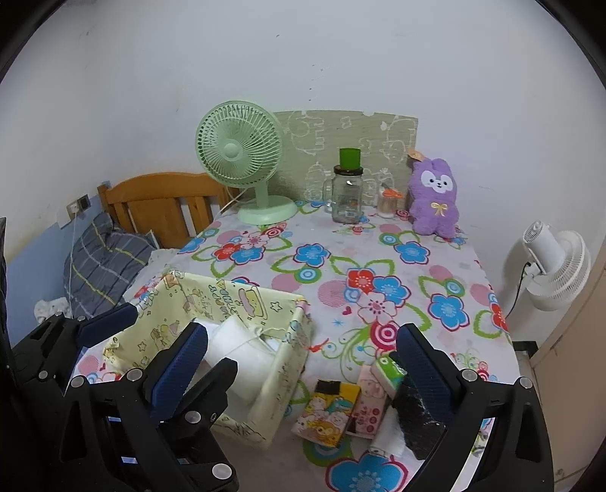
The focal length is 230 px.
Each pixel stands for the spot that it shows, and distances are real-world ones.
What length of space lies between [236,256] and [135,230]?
37.24 inches

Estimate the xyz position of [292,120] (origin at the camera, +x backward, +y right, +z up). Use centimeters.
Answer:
(-59.4, -2.3, 40.3)

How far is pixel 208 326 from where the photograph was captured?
32.1 cm

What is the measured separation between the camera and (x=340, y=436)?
17.5cm

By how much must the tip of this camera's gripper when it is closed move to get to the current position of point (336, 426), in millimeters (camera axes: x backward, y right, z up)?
(-55, 33, -128)

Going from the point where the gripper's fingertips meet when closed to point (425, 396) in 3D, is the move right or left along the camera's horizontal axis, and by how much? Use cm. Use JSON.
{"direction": "right", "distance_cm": 4.9}

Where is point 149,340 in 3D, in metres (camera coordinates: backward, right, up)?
(-0.244, -0.197, -0.105)

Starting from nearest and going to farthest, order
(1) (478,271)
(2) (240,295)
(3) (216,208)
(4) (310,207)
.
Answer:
(2) (240,295)
(1) (478,271)
(4) (310,207)
(3) (216,208)

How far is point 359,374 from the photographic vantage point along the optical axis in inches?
10.33

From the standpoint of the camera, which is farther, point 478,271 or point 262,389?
point 478,271

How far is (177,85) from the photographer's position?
1.875ft

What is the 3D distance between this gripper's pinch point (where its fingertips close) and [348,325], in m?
0.220

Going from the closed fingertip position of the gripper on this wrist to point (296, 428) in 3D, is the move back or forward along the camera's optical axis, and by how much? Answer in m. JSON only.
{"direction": "forward", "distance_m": 0.063}

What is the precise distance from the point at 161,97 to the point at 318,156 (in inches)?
25.86

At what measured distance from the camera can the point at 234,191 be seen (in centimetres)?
75.3

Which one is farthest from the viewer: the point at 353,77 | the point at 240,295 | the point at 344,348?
the point at 353,77

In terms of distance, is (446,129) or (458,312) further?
(446,129)

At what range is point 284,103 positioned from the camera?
1.863 ft

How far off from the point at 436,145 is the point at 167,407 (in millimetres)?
729

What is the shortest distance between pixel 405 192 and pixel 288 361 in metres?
0.611

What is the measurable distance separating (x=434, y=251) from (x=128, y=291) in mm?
823

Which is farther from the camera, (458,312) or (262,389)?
(458,312)

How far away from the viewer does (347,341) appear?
306 mm

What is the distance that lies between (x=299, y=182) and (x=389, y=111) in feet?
1.162

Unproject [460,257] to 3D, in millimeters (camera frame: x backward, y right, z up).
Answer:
(-446, 365, 5)

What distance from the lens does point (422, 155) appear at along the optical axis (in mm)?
540

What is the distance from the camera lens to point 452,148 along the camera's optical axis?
50.3cm
